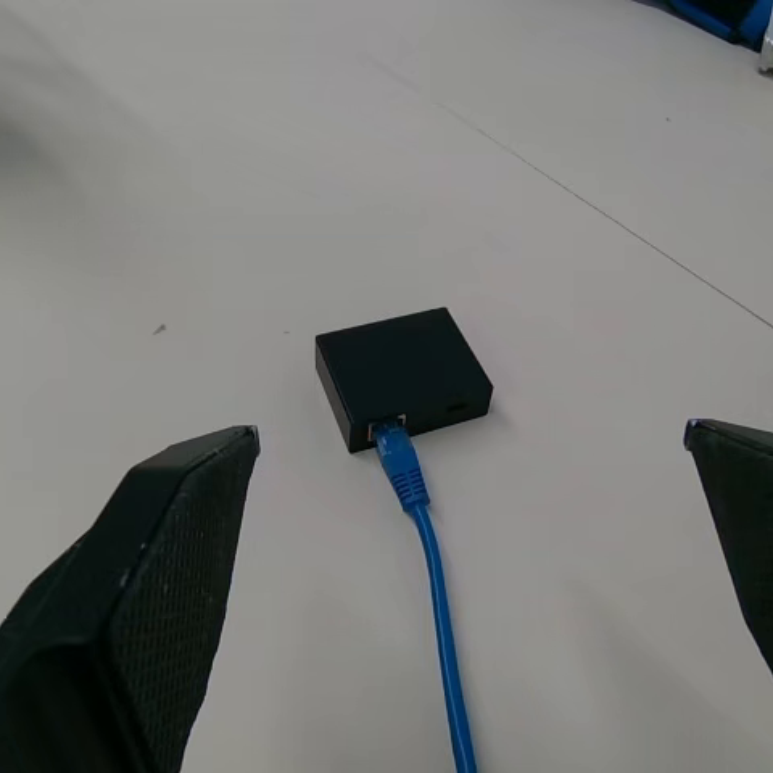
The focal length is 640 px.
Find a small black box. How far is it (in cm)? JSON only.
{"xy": [409, 369], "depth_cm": 22.8}
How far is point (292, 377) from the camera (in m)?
0.236
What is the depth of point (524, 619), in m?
0.178
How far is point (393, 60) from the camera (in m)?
0.437
